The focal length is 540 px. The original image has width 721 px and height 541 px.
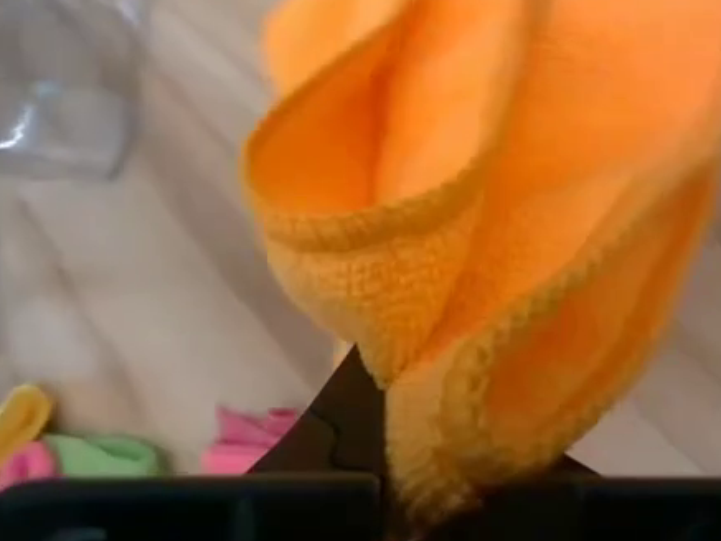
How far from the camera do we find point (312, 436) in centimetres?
6.7

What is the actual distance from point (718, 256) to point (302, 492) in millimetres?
155

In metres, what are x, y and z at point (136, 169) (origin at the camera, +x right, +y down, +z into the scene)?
(-0.137, -0.062, 0.323)

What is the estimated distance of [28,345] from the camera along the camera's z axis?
0.426 meters

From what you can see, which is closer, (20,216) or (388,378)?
(388,378)

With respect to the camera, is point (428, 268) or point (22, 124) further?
point (22, 124)

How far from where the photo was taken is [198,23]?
0.927 ft

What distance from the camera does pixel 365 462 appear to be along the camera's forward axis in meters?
0.061

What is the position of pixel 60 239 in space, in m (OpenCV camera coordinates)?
(-0.221, -0.022, 0.386)

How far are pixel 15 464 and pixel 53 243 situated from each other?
15.7 centimetres

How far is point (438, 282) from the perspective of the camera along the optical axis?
0.091 metres

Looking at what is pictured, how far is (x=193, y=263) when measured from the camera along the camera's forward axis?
0.954ft

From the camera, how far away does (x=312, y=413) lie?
0.242 ft

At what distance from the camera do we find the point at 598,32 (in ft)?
0.479

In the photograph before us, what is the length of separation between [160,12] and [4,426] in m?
0.295

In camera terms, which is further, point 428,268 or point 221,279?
point 221,279
